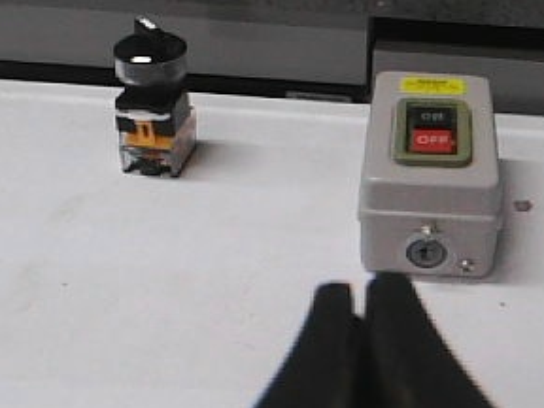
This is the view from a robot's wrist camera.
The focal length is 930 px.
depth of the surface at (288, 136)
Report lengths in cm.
50.0 cm

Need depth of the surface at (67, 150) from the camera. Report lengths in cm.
49.3 cm

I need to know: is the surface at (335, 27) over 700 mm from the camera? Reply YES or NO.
NO

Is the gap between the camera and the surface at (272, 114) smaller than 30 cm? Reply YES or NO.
NO

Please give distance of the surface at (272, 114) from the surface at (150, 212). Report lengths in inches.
4.3 in

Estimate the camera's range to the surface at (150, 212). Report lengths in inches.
17.5 in

